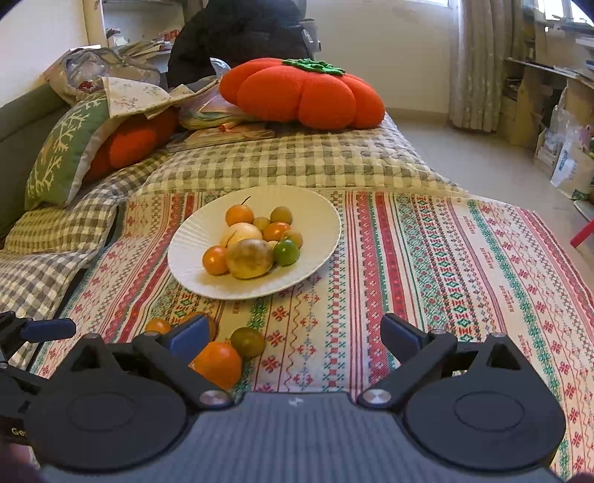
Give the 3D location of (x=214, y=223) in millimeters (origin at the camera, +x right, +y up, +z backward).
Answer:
(-112, 41, -376)

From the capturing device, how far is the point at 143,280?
1.147ft

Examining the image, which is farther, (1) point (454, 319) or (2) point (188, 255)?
(2) point (188, 255)

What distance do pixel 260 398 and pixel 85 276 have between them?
0.46 meters

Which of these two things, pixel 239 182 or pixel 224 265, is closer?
pixel 224 265

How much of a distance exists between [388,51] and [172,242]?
2.19 metres

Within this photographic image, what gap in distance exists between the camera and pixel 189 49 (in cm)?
88.5

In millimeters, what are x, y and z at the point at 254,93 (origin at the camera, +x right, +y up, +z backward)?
(-75, 299, -456)

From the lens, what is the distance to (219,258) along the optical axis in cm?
29.6

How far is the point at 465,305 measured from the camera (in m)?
0.26

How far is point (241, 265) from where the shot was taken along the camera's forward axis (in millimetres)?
275

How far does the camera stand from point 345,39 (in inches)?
64.15

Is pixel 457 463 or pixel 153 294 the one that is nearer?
pixel 457 463

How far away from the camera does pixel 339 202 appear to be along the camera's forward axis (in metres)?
0.41

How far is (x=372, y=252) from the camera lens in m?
0.34

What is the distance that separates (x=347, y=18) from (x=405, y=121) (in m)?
0.97

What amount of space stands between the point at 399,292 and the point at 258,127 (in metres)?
0.47

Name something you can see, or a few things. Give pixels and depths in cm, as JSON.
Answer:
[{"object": "orange fruit", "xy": [218, 363], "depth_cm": 21.2}, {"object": "plate", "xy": [319, 219], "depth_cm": 34.4}, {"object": "dark green fruit", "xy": [248, 342], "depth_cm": 24.0}]
